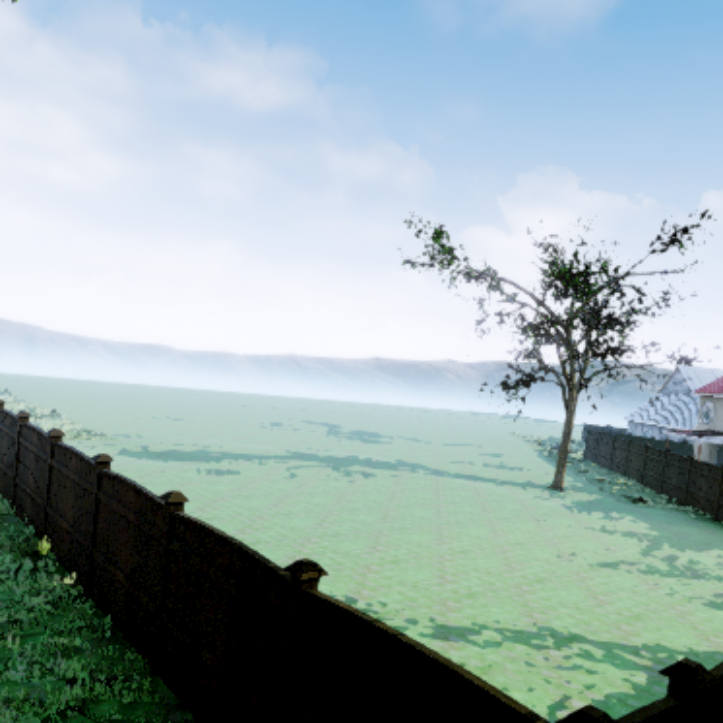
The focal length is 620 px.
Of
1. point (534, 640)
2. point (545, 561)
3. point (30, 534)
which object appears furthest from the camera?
point (545, 561)

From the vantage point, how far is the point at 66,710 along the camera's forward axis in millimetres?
7519

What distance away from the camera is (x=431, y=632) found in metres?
10.9

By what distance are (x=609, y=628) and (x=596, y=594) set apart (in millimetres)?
2262

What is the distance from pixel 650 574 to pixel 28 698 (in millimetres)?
14938

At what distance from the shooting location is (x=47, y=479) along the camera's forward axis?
1374cm

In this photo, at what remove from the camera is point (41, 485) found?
14.3m

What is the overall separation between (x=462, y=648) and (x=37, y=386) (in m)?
65.3

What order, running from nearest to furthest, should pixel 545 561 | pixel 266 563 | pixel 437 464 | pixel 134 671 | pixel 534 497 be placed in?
pixel 266 563 < pixel 134 671 < pixel 545 561 < pixel 534 497 < pixel 437 464

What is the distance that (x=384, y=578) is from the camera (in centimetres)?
1374

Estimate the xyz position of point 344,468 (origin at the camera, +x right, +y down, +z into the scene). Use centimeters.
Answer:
(-74, 536, 3010)

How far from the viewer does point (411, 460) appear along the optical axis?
3779cm

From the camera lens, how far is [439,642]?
10480mm

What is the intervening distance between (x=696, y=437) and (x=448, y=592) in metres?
33.0

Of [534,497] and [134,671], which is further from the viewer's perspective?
[534,497]

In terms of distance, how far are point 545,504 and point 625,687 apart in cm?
1687

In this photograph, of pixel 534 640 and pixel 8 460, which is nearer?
pixel 534 640

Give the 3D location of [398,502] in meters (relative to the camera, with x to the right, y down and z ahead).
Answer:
(1.45, 5.38, 22.72)

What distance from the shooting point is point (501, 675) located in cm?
942

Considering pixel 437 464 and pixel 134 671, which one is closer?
pixel 134 671

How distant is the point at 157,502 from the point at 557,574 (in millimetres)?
10818

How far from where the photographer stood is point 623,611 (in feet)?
42.6

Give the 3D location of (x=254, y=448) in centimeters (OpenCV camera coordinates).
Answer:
(-569, 494, 3403)
